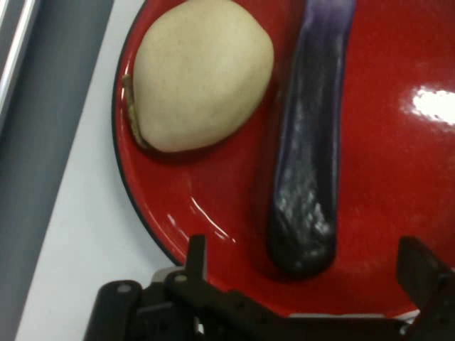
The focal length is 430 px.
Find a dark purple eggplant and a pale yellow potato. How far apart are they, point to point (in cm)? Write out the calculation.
Dark purple eggplant: pixel (309, 142), depth ≈ 23.6 cm
Pale yellow potato: pixel (202, 75), depth ≈ 22.0 cm
Difference in the image plane ≈ 6.7 cm
Depth difference = 23.6 - 22.0 = 1.6 cm
Distance = √(difference in the image plane² + depth difference²) = √(6.7² + 1.6²) = 6.9 cm
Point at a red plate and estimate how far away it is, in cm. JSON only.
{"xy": [397, 177], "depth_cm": 25.5}
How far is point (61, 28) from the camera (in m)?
0.313
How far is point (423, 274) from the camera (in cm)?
14.7
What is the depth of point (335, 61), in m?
0.240
